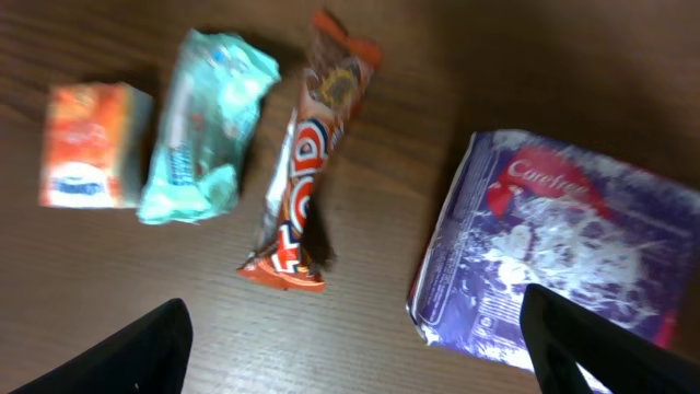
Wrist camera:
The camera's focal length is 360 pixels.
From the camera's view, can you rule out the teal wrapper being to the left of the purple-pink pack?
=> no
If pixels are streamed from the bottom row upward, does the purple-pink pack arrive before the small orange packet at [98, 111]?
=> yes
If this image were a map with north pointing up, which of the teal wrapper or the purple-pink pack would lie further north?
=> the teal wrapper
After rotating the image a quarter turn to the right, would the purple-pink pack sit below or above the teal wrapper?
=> below
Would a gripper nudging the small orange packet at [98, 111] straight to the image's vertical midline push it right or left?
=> right
